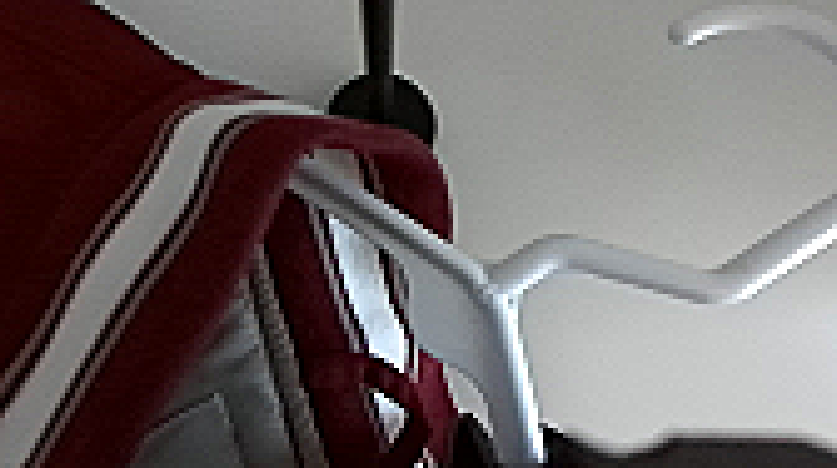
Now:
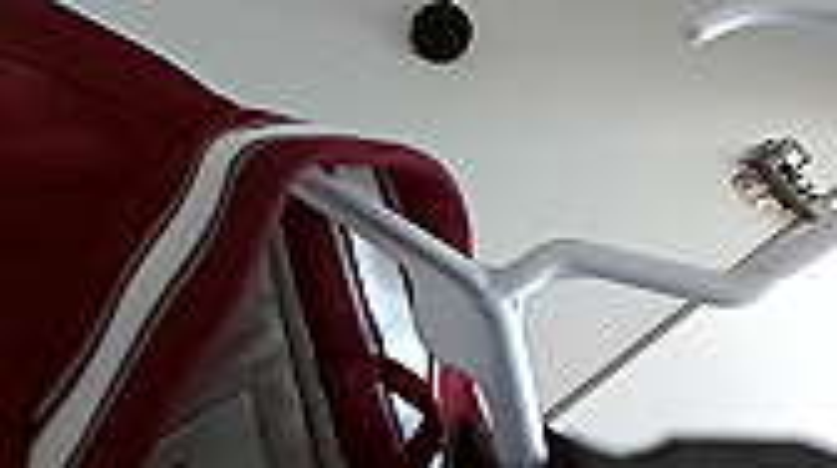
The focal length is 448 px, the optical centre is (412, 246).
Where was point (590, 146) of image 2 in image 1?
[653, 329]
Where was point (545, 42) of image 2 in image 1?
[568, 156]
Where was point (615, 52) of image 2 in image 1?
[683, 169]
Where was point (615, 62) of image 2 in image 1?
[684, 185]
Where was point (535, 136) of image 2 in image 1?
[560, 317]
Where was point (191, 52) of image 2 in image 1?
out of view
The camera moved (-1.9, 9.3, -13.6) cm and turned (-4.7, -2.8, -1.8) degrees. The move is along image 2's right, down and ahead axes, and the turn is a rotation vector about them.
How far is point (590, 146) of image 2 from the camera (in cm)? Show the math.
Match in image 1: (653, 329)
Lens distortion: small
With the camera's turn undone = (653, 329) rotated by (4.7, 2.8, 1.8) degrees = (677, 301)
Shift in y = 301 - 146 = 155 px
Pixels from centre = 301 - 246 = 55 px
Depth = (focal length * move down - pixels from centre * move ahead) / shift = (448 * 9.3 - 55 * (-13.6)) / 155 = (4166.4 - (-748)) / 155 = 4914.4 / 155 = 31.7 cm
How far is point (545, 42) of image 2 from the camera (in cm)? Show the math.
Match in image 1: (568, 156)
Lens distortion: small
With the camera's turn undone = (568, 156) rotated by (4.7, 2.8, 1.8) degrees = (600, 120)
Shift in y = 120 - 42 = 78 px
Pixels from centre = 120 - 246 = -126 px
Depth = (focal length * move down - pixels from centre * move ahead) / shift = (448 * 9.3 - (-126) * (-13.6)) / 78 = (4166.4 - 1713.6) / 78 = 2452.8 / 78 = 31.4 cm
